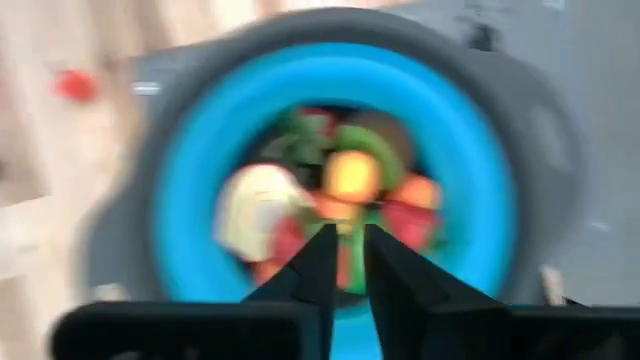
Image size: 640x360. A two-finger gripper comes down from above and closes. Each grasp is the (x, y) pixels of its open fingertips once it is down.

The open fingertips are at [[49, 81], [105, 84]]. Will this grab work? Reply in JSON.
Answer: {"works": true}

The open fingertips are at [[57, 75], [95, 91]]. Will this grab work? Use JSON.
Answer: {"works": true}

